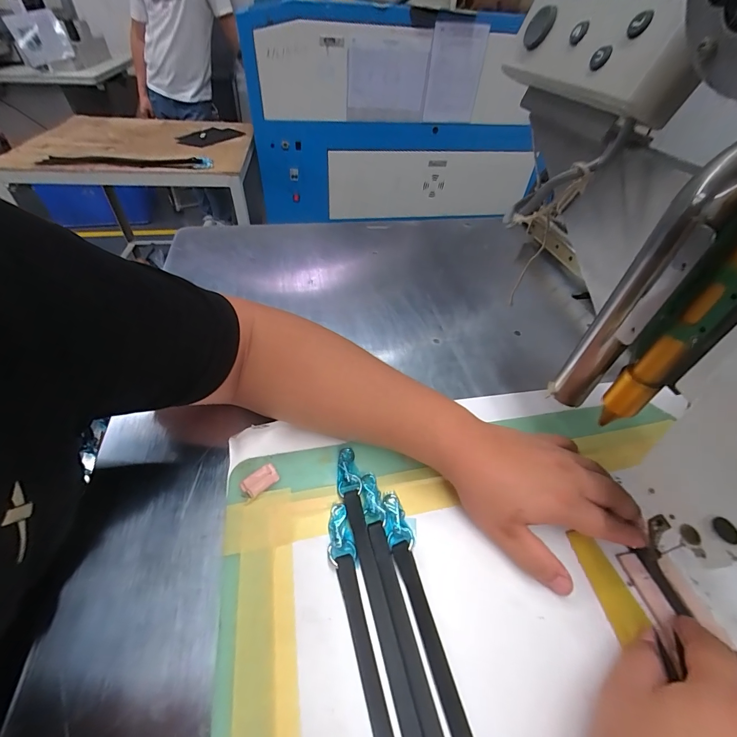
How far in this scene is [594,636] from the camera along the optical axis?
25.0 centimetres

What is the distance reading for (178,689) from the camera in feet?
0.73

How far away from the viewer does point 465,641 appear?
0.808ft

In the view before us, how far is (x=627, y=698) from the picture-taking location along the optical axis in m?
0.20

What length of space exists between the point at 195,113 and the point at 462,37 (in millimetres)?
1383

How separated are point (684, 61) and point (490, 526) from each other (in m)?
0.33

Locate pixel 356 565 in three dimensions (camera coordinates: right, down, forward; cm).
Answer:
(-0.9, 15.3, 27.1)

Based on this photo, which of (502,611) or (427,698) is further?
(502,611)

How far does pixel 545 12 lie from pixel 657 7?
11.2 centimetres

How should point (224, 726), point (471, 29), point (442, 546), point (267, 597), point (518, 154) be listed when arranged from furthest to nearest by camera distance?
point (518, 154), point (471, 29), point (442, 546), point (267, 597), point (224, 726)

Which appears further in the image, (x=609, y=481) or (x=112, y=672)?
(x=609, y=481)

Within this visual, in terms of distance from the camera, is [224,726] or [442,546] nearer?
[224,726]

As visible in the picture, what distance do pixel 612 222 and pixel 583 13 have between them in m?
0.16

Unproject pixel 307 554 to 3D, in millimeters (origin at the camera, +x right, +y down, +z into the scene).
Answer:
(-49, 149, 279)

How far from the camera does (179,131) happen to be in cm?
144.6

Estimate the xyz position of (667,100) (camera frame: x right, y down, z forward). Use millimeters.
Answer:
(195, -175, 228)

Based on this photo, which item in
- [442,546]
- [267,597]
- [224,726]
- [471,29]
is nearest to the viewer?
[224,726]

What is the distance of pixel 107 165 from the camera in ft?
3.70

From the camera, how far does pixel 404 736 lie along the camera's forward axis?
0.21 metres

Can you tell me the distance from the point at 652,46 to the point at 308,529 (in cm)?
41.6

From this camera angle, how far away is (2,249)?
0.19 m

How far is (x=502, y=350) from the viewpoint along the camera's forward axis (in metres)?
0.46

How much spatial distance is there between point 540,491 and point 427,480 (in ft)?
0.32
